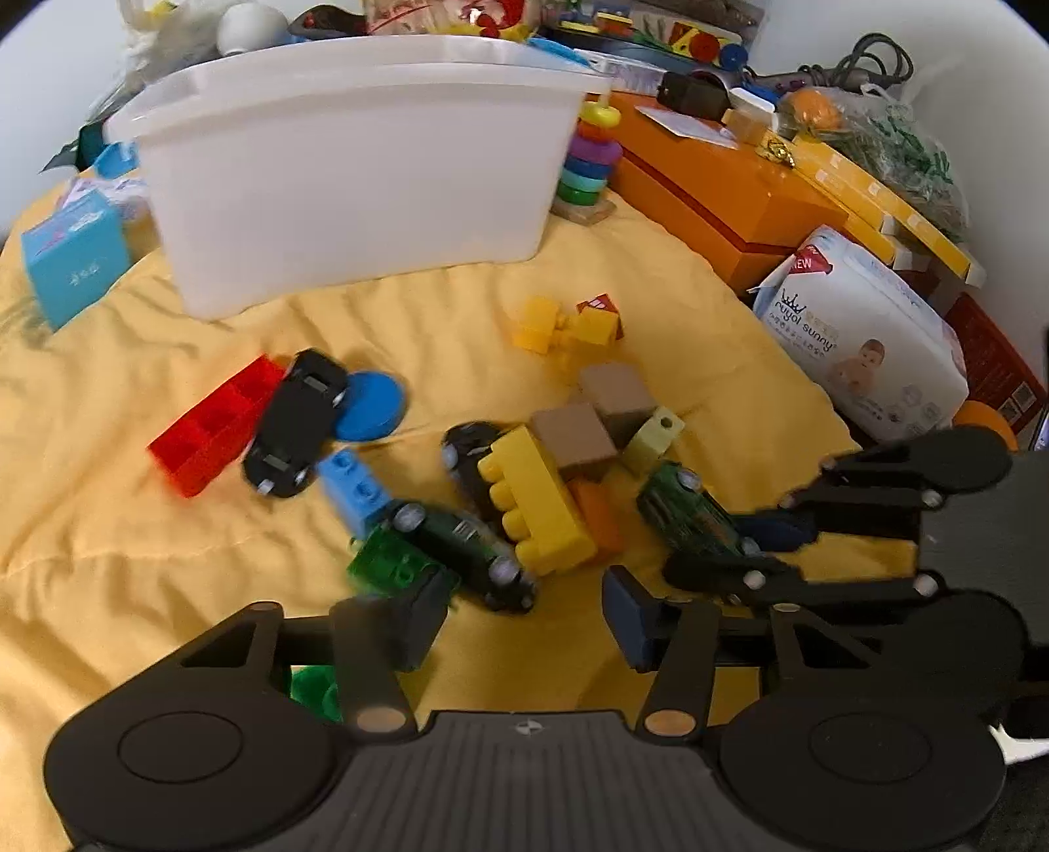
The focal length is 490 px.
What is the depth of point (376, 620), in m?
0.092
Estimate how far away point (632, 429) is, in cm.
21.6
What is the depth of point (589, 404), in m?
0.207
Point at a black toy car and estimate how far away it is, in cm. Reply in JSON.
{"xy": [300, 415], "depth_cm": 18.4}
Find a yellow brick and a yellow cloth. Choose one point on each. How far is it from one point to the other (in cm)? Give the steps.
Yellow brick: pixel (548, 531), depth ~ 15.6 cm
Yellow cloth: pixel (118, 569), depth ~ 14.6 cm
Difference in the image plane ~ 17.5 cm
Depth difference = 15.6 - 14.6 = 1.0 cm
Total distance = sqrt(difference in the image plane**2 + depth difference**2) = sqrt(17.5**2 + 1.0**2) = 17.5 cm
